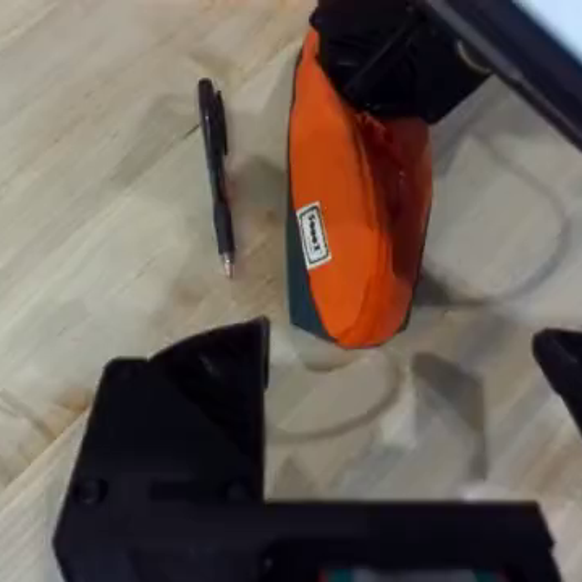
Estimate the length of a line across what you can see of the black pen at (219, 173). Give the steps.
Actual span ≈ 13.8 cm
Endpoints: (208, 80), (231, 275)
Apparent span = √((231 − 208)² + (275 − 80)²) = 196 px
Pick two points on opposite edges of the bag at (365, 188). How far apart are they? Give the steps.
Actual span ≈ 8.7 cm
Endpoints: (290, 187), (433, 190)
Apparent span = √((433 − 290)² + (190 − 187)²) = 143 px
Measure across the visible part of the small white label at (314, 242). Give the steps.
Actual span ≈ 3.9 cm
Endpoints: (307, 205), (319, 266)
Apparent span = √((319 − 307)² + (266 − 205)²) = 62 px
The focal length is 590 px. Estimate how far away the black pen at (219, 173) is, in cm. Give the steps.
Distance from the camera = focal length × actual span ÷ apparent span = 590 × 13.8 ÷ 196 = 41.5 cm
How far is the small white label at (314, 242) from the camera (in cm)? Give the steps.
Distance from the camera = focal length × actual span ÷ apparent span = 590 × 3.9 ÷ 62 = 37.1 cm
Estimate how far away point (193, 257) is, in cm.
39.0
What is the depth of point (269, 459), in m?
0.36
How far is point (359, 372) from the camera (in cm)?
38.0
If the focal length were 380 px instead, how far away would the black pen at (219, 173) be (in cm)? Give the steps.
Distance from the camera = focal length × actual span ÷ apparent span = 380 × 13.8 ÷ 196 = 26.8 cm
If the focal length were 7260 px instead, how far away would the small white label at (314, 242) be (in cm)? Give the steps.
Distance from the camera = focal length × actual span ÷ apparent span = 7260 × 3.9 ÷ 62 = 456.7 cm
